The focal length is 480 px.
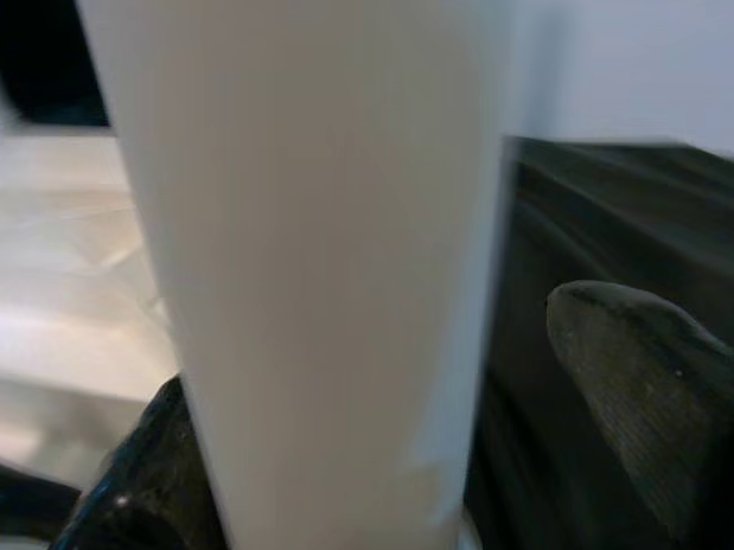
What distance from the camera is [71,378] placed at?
214 millimetres

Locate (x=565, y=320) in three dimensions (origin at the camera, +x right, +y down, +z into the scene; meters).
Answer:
(0.038, 0.009, 0.093)

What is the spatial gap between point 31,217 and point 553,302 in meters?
0.329

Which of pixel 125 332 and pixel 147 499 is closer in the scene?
pixel 147 499

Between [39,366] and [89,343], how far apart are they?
2.2cm

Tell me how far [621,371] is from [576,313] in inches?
0.61

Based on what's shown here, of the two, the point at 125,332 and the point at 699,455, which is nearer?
the point at 699,455

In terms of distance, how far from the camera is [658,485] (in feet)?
0.228

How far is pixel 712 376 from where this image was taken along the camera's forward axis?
0.063 m

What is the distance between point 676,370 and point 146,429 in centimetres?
7.2

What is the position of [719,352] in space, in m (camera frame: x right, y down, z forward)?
(0.049, 0.011, 0.067)

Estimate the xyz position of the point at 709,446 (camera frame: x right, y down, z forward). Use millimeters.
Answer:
(45, 22, 63)

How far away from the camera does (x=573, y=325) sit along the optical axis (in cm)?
9.0

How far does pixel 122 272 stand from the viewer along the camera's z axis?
0.860ft

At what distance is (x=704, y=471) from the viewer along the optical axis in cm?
6.4

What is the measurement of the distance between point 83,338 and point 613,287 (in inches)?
9.37

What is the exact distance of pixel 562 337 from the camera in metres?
0.095

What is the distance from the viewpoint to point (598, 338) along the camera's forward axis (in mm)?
82

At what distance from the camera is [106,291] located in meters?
0.247

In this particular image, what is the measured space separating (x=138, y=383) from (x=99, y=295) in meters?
0.062

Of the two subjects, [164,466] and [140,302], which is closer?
[164,466]
